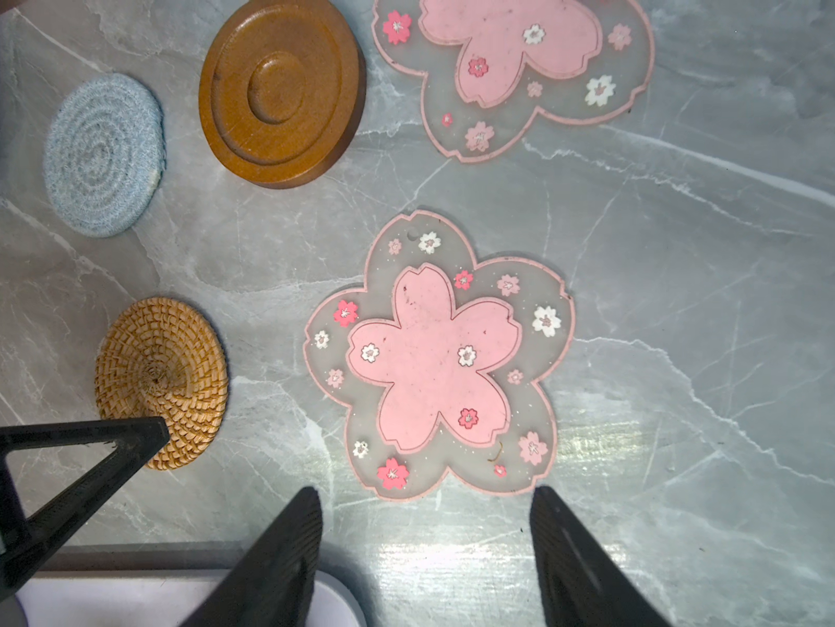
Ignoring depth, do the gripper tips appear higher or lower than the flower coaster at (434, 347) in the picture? lower
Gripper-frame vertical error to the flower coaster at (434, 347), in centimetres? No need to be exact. down: 2 centimetres
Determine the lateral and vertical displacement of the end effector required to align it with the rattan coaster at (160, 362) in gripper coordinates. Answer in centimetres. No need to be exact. left: 18 centimetres / down: 5 centimetres
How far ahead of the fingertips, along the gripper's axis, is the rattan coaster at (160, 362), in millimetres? 133 millimetres
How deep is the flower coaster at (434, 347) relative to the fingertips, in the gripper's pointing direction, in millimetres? 108 millimetres
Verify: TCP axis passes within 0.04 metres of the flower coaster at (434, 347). yes
